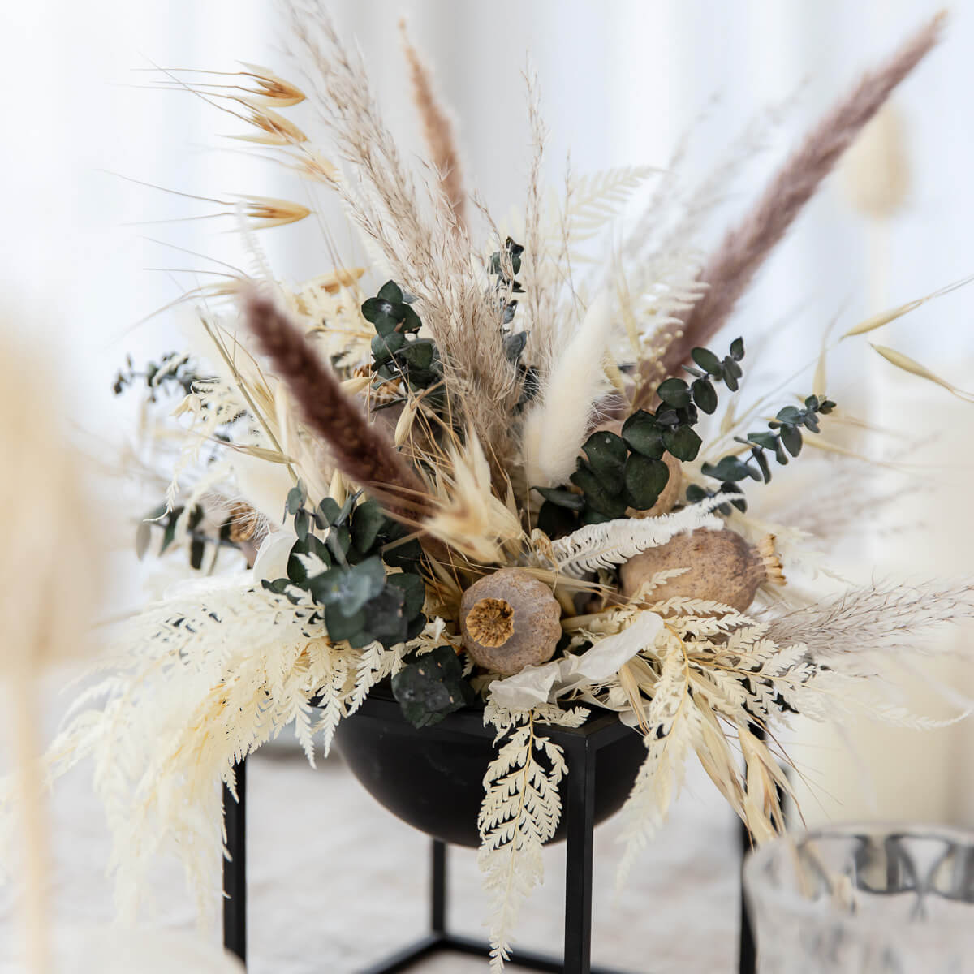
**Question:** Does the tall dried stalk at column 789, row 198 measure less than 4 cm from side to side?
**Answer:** yes

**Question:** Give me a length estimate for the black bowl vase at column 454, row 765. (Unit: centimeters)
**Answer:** 13.3 cm

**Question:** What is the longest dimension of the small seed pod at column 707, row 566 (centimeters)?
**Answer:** 7.0 cm

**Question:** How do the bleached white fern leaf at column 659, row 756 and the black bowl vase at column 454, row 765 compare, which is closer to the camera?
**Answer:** the bleached white fern leaf

